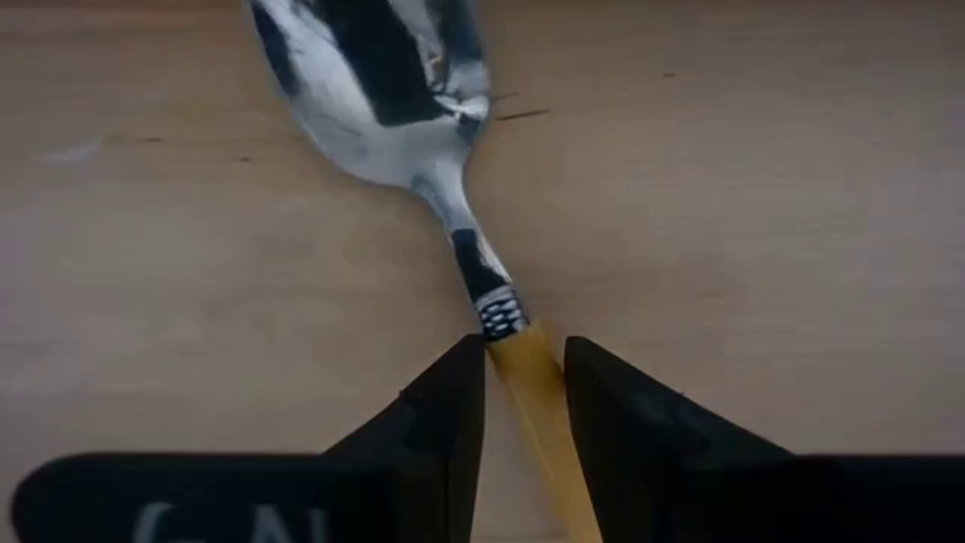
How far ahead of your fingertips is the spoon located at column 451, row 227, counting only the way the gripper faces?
About 1.2 cm.
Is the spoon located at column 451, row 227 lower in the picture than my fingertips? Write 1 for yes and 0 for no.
0.
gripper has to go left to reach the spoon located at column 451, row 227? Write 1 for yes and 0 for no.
1
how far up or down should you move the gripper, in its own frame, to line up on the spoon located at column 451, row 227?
The spoon located at column 451, row 227 is 2.8 cm up.
